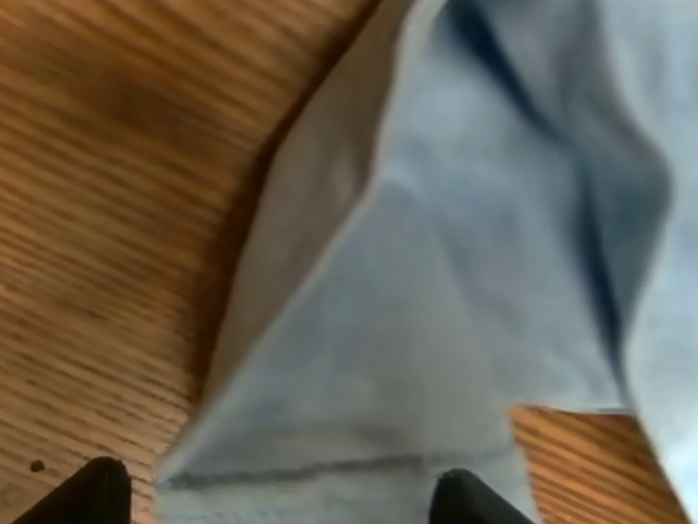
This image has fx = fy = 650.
Please report the distance between the fingertips and the stitched hem located at <314, 483>. No need to be exact.
0.02 metres.
